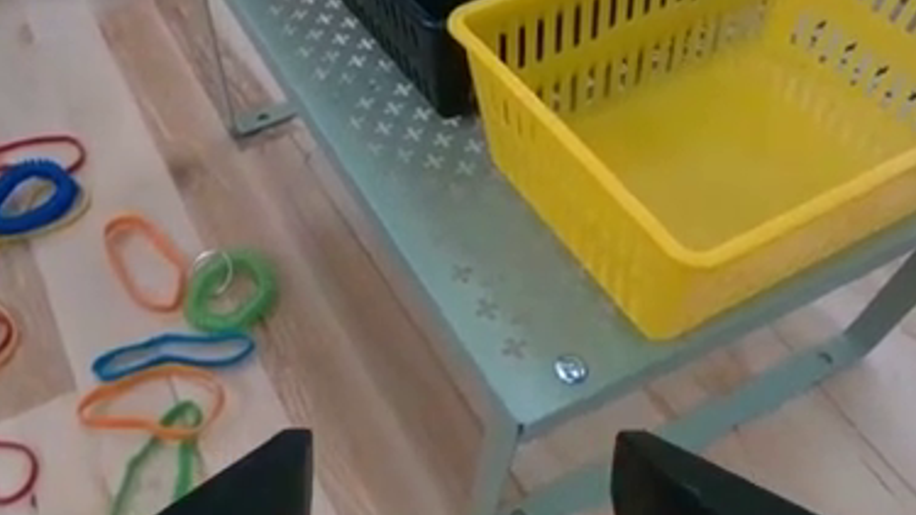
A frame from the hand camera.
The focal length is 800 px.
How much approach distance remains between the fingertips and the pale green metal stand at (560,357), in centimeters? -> Approximately 11.8 cm.
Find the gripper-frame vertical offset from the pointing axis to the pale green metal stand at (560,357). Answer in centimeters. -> Move the gripper 3.4 cm down.
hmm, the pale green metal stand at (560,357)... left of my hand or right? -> My answer: right.
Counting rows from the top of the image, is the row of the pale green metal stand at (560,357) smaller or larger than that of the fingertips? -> The row number is smaller for the pale green metal stand at (560,357).
